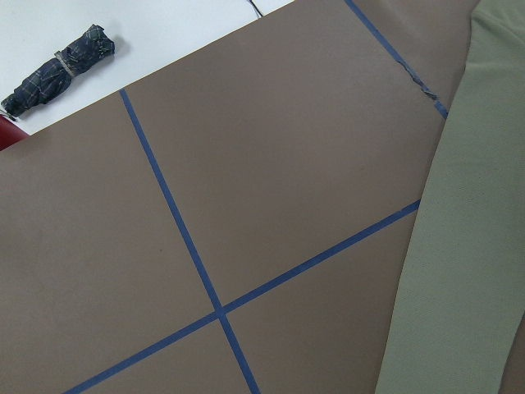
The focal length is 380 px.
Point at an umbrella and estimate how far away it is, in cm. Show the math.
Position in the image: (52, 78)
Endpoints: (7, 111), (106, 36)
Size in pixels = sqrt((106 - 7)^2 + (111 - 36)^2) = 124 px
Real size: about 24.1 cm
Distance = focal length * real size / size in pixels = 380 * 24.1 / 124 = 73.9 cm
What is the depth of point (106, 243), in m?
0.539
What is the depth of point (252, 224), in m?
0.519
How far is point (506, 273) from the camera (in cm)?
45.5
